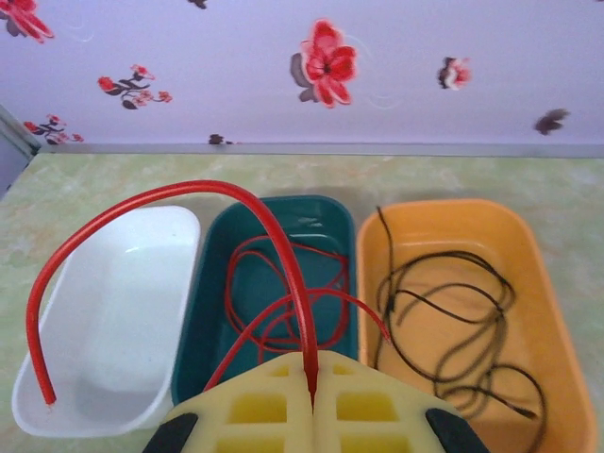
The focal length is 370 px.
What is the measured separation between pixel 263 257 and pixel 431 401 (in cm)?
38.1

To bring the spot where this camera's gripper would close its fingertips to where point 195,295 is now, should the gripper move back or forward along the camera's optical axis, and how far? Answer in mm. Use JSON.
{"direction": "forward", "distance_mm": 275}

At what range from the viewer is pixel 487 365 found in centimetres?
34.0

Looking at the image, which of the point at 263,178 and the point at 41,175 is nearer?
the point at 263,178

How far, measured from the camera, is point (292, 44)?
0.45 meters

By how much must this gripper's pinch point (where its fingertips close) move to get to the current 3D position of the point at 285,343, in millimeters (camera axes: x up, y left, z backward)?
(-87, 22, -295)

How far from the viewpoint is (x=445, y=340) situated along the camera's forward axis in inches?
14.17

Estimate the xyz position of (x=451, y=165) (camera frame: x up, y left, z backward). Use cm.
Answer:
(8.1, -19.4, -48.4)

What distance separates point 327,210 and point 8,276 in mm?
466

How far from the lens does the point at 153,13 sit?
451mm

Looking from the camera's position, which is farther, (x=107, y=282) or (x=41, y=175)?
(x=41, y=175)

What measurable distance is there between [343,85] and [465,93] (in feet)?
0.50

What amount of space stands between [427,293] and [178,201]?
36.4 cm

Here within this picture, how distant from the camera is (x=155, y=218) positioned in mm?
459

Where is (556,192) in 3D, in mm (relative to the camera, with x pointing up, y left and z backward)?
(42, -300, -434)

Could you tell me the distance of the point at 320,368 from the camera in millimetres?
80

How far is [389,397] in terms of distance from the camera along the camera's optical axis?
0.07 m

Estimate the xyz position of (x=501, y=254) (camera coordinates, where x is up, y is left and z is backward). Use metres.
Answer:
(-0.029, -0.209, -0.387)

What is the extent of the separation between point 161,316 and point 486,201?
15.00 inches

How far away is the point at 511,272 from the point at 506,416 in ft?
0.45

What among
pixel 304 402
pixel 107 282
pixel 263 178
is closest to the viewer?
pixel 304 402

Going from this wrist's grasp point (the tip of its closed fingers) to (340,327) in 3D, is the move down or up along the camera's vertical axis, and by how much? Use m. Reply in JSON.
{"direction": "down", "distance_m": 0.068}

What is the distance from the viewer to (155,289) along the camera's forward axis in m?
0.46

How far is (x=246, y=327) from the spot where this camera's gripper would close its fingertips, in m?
0.28

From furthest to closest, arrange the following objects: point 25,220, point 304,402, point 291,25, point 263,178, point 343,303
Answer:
point 25,220
point 263,178
point 291,25
point 343,303
point 304,402

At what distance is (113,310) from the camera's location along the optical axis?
45.0 centimetres
